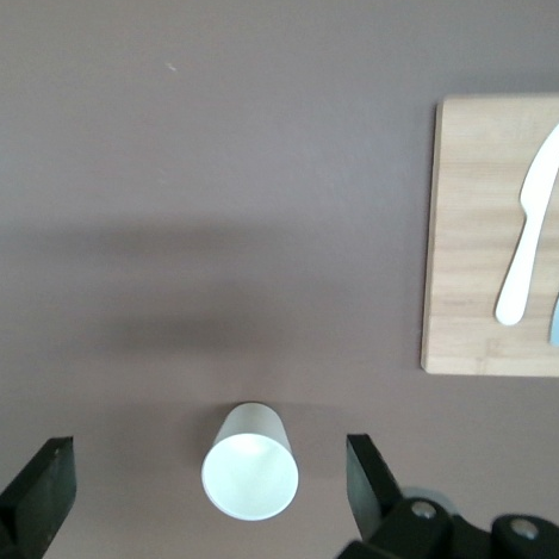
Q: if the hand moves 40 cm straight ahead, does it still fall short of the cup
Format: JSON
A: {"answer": false}
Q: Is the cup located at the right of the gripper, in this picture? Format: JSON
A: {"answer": true}
